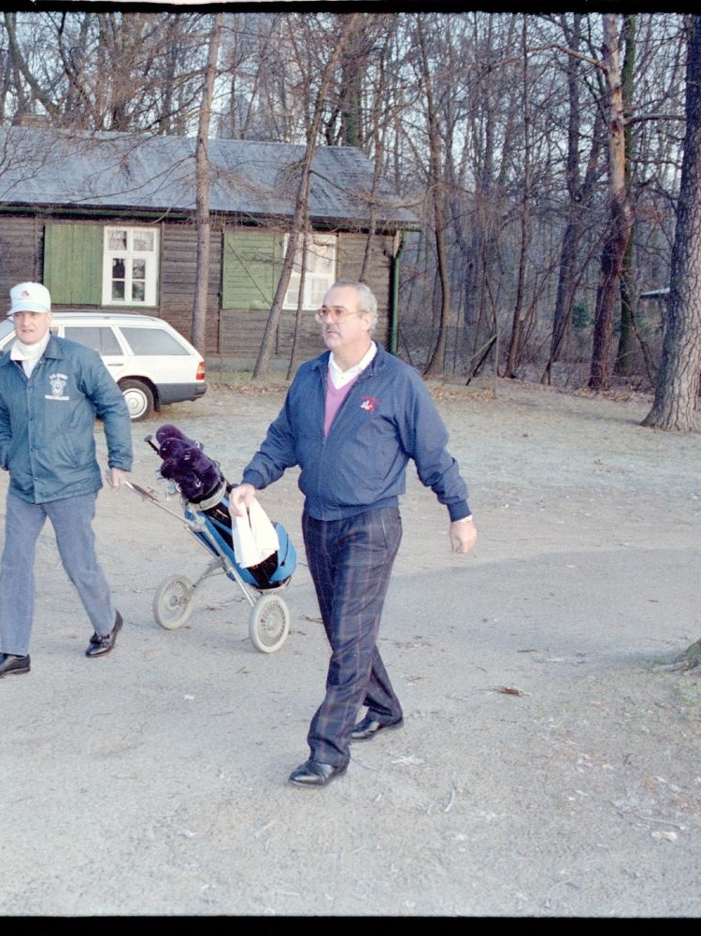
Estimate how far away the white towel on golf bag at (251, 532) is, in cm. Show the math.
Opposite edges: (234, 504), (259, 564)
Actual size ≈ 30.9 cm
Size in pixels = √((259 - 234)² + (564 - 504)²) = 65 px
Focal length ≈ 1220 px
Depth = focal length × actual size / size in pixels = 1220 × 30.9 / 65 = 580.0 cm
